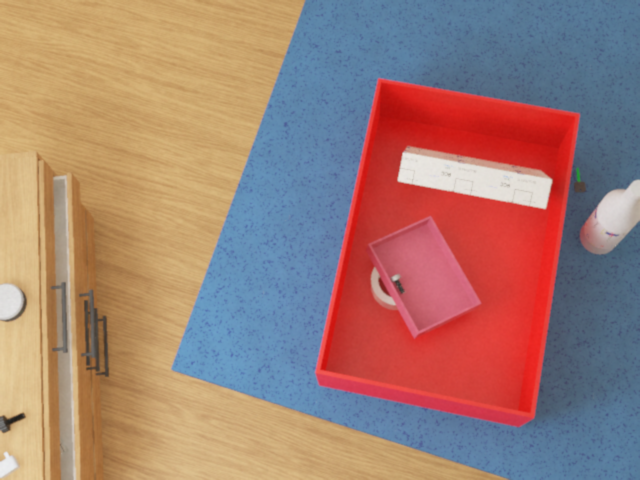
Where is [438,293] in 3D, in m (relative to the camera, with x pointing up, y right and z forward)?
(-0.106, 0.235, 1.925)

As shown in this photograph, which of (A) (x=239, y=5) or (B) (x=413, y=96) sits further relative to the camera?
(A) (x=239, y=5)

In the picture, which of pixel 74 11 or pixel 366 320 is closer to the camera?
pixel 366 320

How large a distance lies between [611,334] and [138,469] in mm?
1339

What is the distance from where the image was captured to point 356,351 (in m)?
1.950

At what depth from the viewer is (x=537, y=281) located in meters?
1.976

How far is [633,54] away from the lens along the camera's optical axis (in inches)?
83.14

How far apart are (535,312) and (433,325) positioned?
0.218m

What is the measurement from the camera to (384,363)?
1.941 meters

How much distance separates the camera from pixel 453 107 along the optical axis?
1973mm

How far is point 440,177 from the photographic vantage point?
1.836 metres

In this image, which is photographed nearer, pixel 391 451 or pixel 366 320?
pixel 366 320

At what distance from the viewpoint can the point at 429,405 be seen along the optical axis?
6.145 feet

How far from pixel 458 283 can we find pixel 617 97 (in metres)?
0.554

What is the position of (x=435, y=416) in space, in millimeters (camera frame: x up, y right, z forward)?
(-347, 227, 1911)

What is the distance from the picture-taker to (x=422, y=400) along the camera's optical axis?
182.6 cm

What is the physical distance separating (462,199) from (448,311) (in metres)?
0.258
